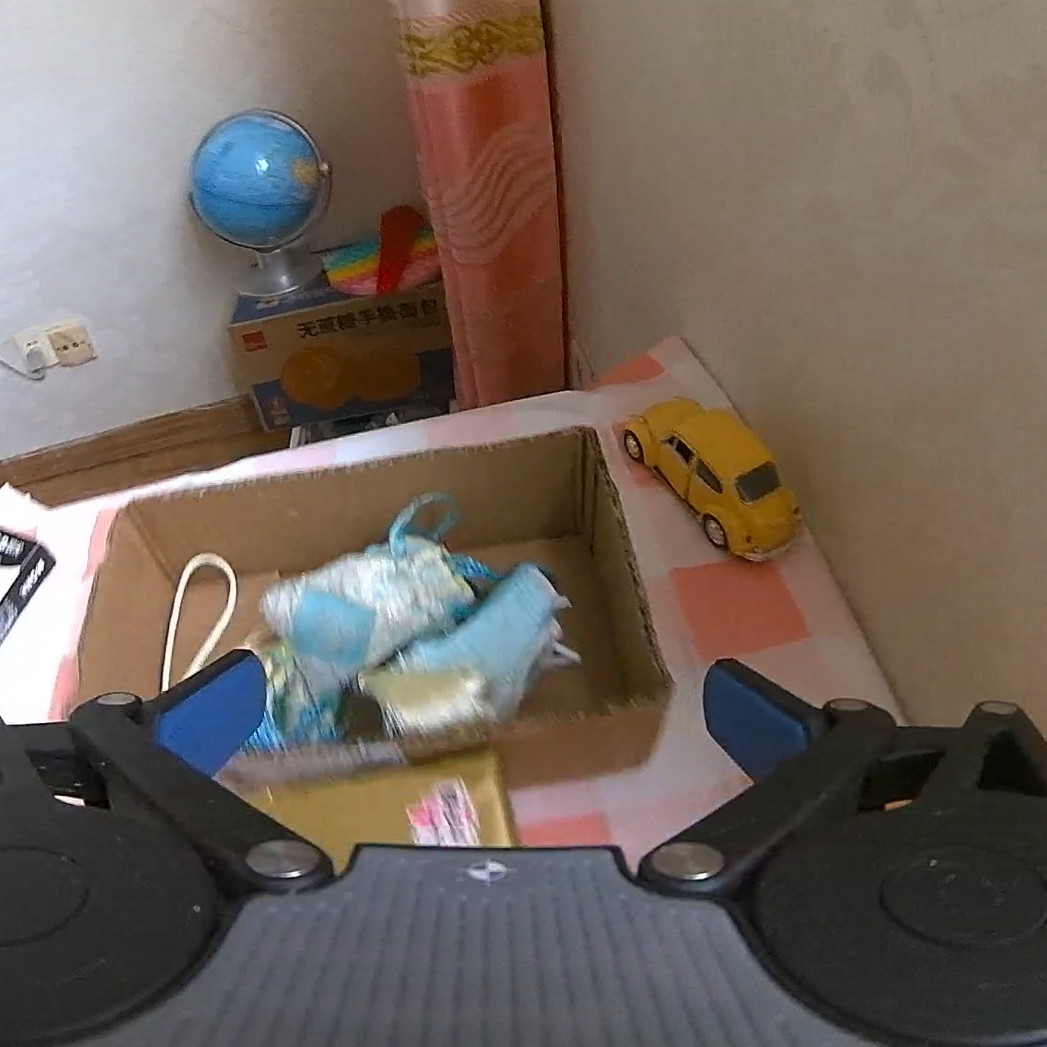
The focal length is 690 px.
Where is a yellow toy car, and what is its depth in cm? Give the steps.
Pixel: (712, 458)
Opposite edges: (686, 502), (756, 436)
Apparent span = sqrt((756 - 686)**2 + (502 - 436)**2) = 96 px
True span ~ 4.9 cm
Distance = focal length * true span / apparent span = 690 * 4.9 / 96 = 35.2 cm
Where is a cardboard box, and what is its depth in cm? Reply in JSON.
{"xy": [314, 354], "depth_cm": 98.2}
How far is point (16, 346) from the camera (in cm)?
108.4
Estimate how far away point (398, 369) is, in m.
1.02
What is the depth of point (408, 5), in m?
0.55
